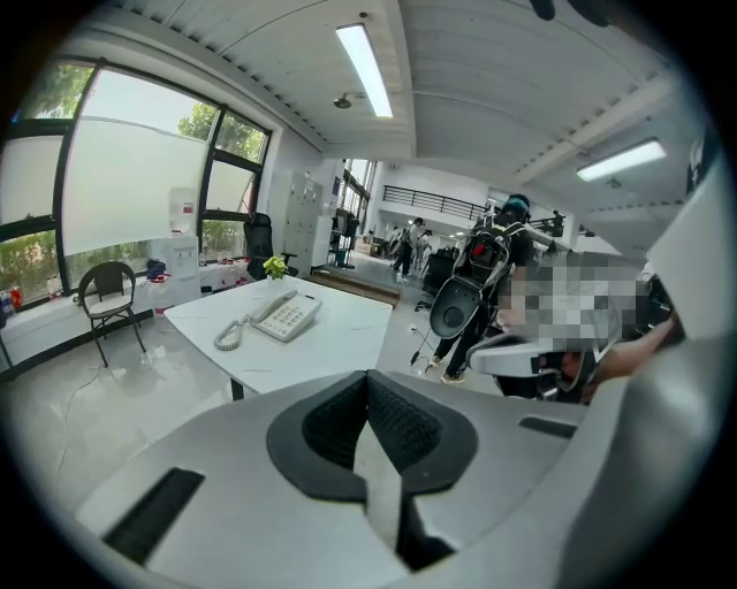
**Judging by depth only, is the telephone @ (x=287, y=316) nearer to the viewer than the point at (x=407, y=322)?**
yes

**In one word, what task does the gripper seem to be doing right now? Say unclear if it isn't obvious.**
Unclear

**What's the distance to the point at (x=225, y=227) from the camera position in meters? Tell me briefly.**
I'd say 2.16 m.

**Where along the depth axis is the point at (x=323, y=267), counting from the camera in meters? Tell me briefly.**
Somewhere near 3.74 m.

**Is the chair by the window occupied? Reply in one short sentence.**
No, the chair by the window is empty.

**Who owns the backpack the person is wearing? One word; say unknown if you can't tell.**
Unknown

